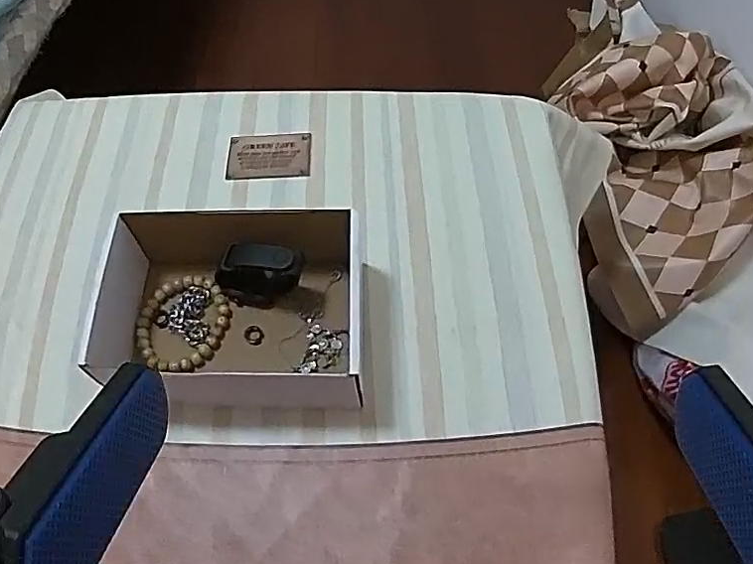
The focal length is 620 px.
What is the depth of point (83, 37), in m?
1.305
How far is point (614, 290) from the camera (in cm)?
81.6
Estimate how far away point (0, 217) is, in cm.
47.8
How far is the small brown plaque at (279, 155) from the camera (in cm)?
56.8
